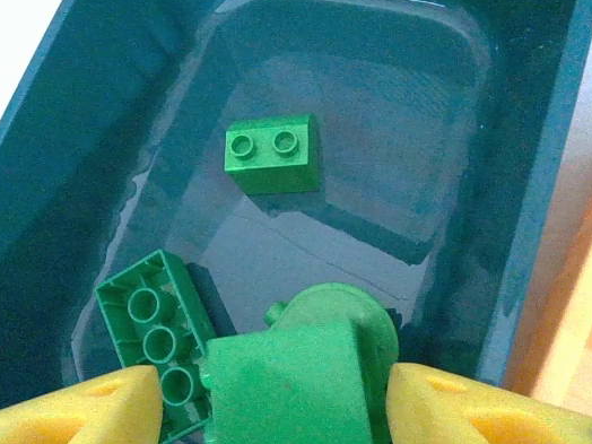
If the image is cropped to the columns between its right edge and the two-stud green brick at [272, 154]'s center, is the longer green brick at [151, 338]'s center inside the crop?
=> No.
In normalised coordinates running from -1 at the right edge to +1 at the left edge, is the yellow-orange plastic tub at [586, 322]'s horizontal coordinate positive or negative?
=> Negative.
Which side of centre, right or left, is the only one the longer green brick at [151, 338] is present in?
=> Left.
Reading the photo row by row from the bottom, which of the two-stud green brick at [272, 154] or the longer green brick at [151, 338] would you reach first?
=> The longer green brick.
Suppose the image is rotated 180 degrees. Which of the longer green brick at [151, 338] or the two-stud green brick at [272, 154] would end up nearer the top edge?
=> The longer green brick.
